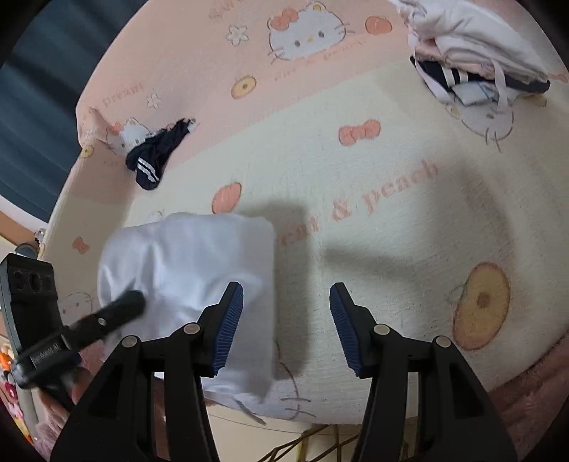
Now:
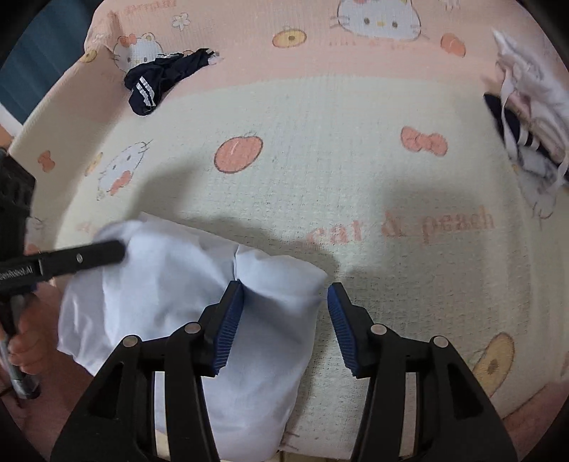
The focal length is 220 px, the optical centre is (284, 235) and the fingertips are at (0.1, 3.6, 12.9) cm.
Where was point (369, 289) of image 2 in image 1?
[333, 264]
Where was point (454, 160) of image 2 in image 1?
[388, 134]
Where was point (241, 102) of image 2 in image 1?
[221, 158]
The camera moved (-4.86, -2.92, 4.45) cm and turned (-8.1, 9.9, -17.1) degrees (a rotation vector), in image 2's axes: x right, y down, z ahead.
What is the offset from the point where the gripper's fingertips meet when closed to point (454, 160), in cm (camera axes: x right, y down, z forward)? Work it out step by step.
Match in image 1: (388, 134)
Lens distortion: too large to triangulate
Depth by eye ≈ 13.9 cm
Right of the camera ≈ 14.8 cm
Down from the camera ≈ -6.5 cm
Offset = (right, down, depth) − fingertips = (14.8, -6.5, 13.9) − (0.1, 3.6, 12.9) = (14.7, -10.1, 1.0) cm
Between the fingers? no
